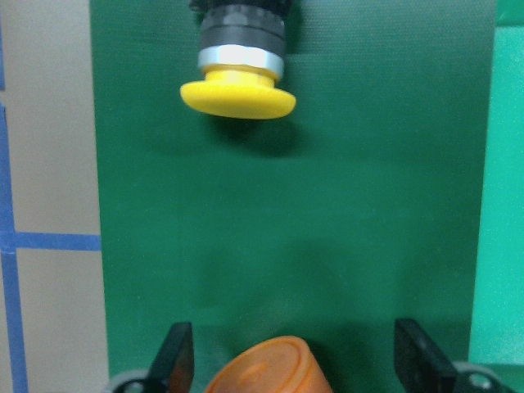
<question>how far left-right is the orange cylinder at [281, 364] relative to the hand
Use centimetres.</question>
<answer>left: 0.6</answer>
